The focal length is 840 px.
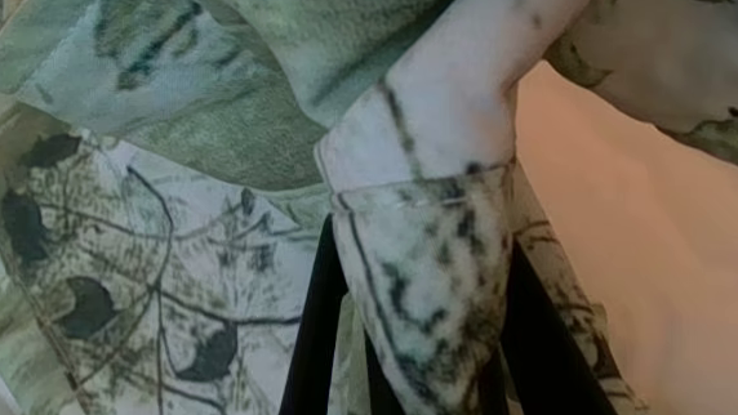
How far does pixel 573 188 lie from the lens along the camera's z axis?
1.233ft

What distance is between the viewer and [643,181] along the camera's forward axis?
15.52 inches

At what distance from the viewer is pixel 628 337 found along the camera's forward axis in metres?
0.38

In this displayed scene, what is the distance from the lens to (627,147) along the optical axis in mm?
391

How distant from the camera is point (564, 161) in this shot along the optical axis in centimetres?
37.4
